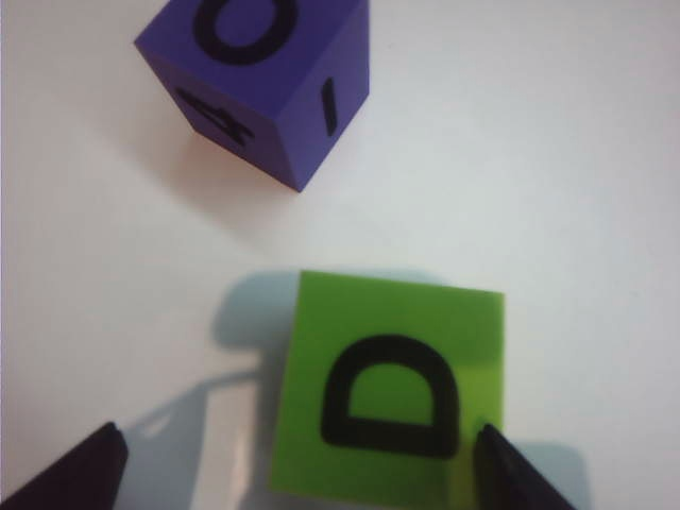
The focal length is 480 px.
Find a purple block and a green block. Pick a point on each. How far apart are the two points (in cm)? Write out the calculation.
Purple block: at (266, 77), depth: about 13.7 cm
Green block: at (393, 452), depth: about 10.9 cm
Difference in the image plane: about 10.0 cm
Depth difference = 13.7 - 10.9 = 2.8 cm
Total distance = sqrt(difference in the image plane^2 + depth difference^2) = sqrt(10.0^2 + 2.8^2) = 10.4 cm
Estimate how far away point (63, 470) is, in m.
0.080
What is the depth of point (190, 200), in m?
0.183
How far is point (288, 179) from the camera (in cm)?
17.2
